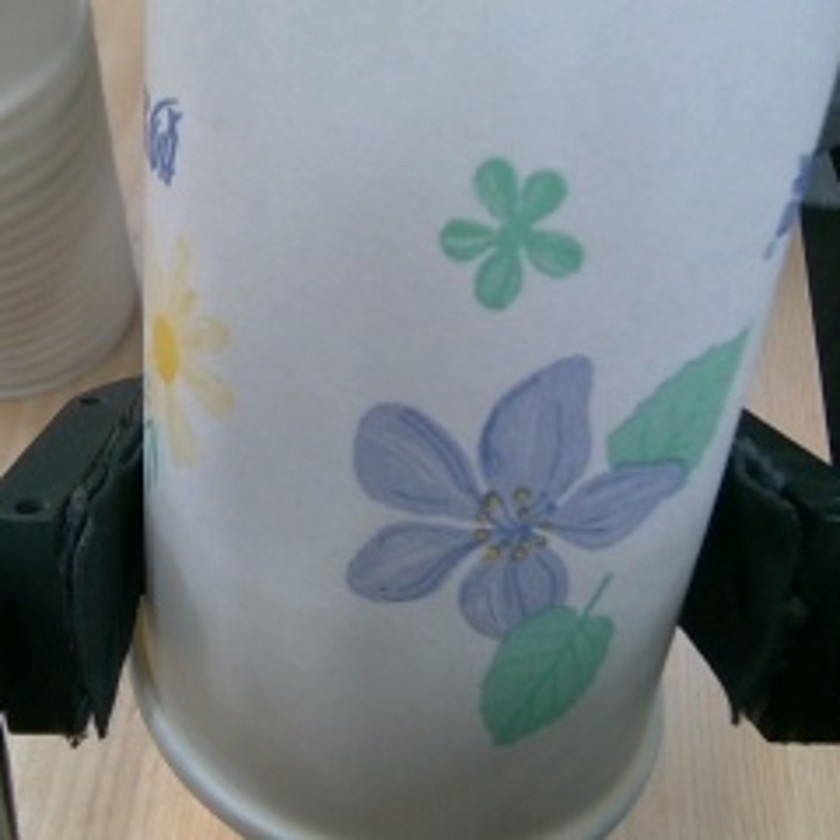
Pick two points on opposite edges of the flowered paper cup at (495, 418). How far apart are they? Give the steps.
True span ≈ 5.3 cm
Edges: (143, 410), (731, 424)
Span in the image = √((731 - 143)² + (424 - 410)²) = 588 px
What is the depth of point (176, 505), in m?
0.073
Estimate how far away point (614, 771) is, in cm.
8.1
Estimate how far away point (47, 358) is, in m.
0.201
